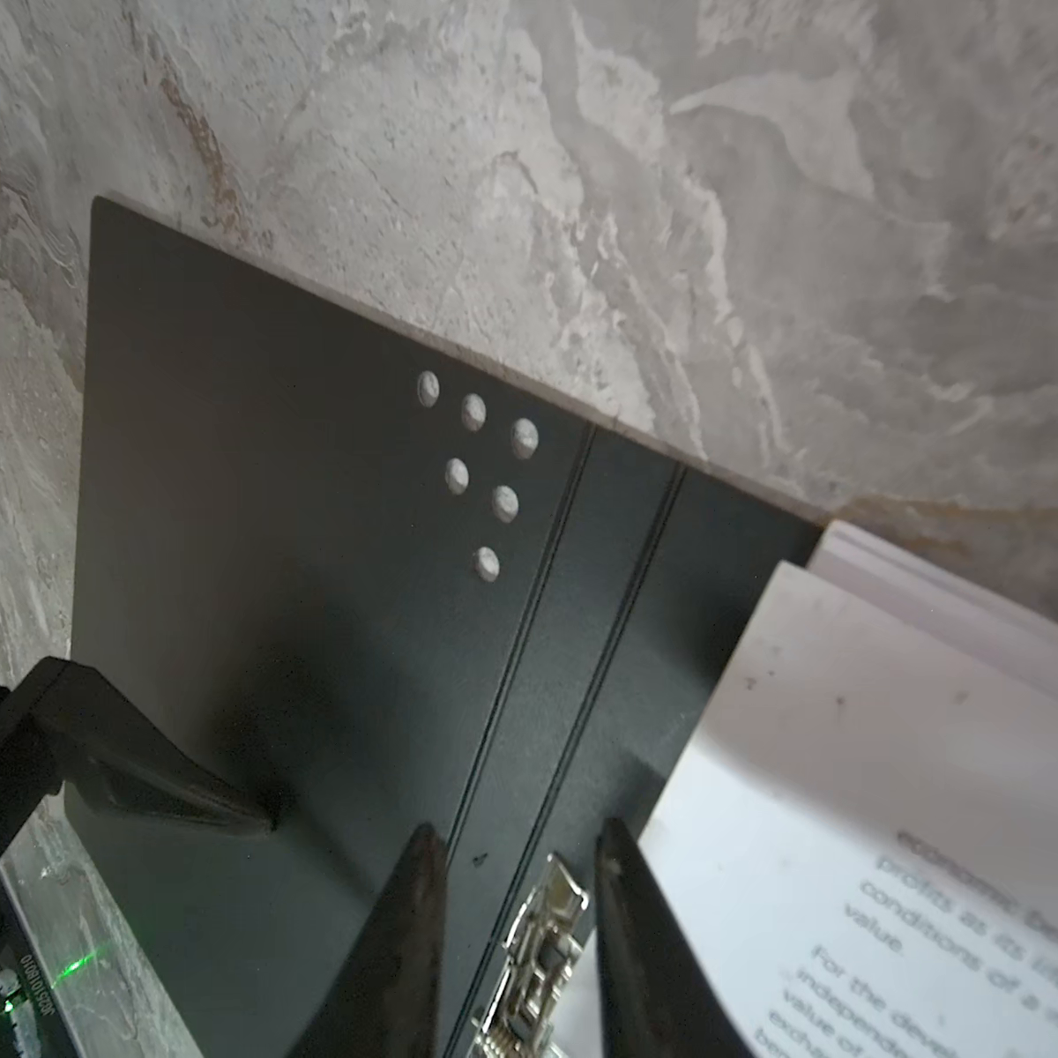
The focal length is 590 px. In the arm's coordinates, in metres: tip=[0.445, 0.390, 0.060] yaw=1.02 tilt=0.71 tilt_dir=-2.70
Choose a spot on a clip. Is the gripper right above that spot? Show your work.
Clip: at (543, 924)
Going straight down, the gripper lands at: (612, 756)
Error right in the picture: about -0.017 m
Error up in the picture: about -0.043 m
Picture right, in the arm's axes = (cos(yaw), sin(yaw)) = (cos(1.02), sin(1.02)) = (0.523, 0.852)
Picture up, in the arm's axes = (-sin(yaw), cos(yaw)) = (-0.852, 0.523)
Move = error right * picture right + error up * picture up = -0.017 * (0.523, 0.852) + (-0.043) * (-0.852, 0.523) = (0.028, -0.037) m
New position = tip + move = (0.445, 0.390) + (0.028, -0.037) = (0.473, 0.353) m
Length of the move = sqrt(0.028^2 + (-0.037)^2) = 0.046 m
Lined up (within 0.02 m)? 0.046 >= 0.02, so no
